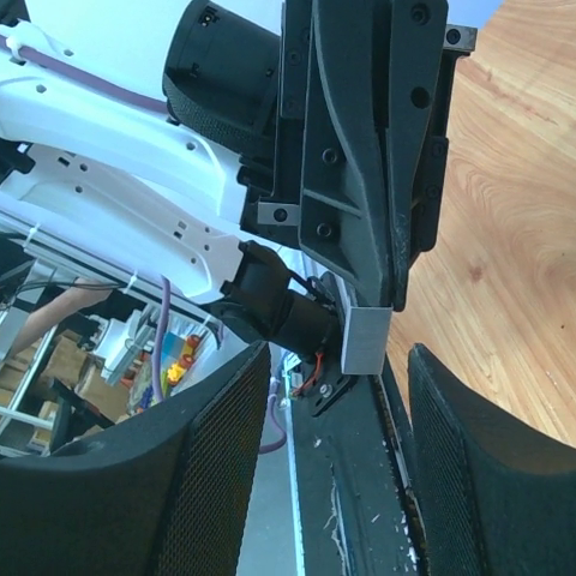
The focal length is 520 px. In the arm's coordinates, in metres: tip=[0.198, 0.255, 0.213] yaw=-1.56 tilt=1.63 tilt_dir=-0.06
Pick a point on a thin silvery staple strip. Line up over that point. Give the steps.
Thin silvery staple strip: pixel (367, 340)
Going straight down, the gripper lands at: (371, 371)
Error right in the picture ≈ 0.004 m
Error up in the picture ≈ 0.007 m
Picture right, in the arm's axes = (cos(yaw), sin(yaw)) = (cos(-1.56), sin(-1.56)) = (0.011, -1.000)
Picture up, in the arm's axes = (-sin(yaw), cos(yaw)) = (1.000, 0.011)
Move = error right × picture right + error up × picture up = 0.004 × (0.011, -1.000) + 0.007 × (1.000, 0.011) = (0.007, -0.004) m
Goal = tip + move = (0.198, 0.255) + (0.007, -0.004) = (0.205, 0.251) m
Distance to move = √(0.007² + (-0.004)²) = 0.008 m
Lined up before the move (within 0.02 m)? 0.008 < 0.02, so yes
